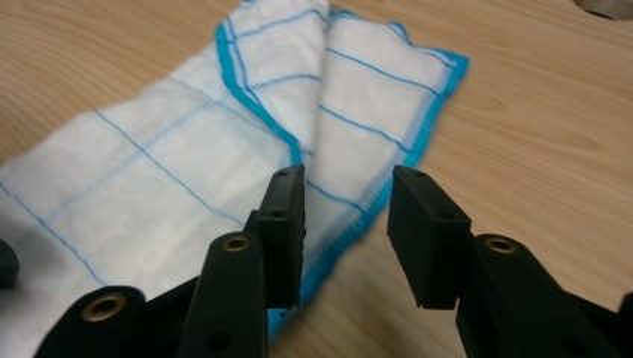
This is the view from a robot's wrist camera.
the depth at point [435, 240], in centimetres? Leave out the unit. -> 7.0
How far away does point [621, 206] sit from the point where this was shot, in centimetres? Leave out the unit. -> 14.7
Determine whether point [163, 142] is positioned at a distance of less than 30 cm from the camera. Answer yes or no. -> Yes
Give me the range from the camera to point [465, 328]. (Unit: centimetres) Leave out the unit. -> 6.8
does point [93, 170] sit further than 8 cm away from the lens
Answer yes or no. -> Yes
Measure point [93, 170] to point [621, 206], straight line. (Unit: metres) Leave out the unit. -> 0.249
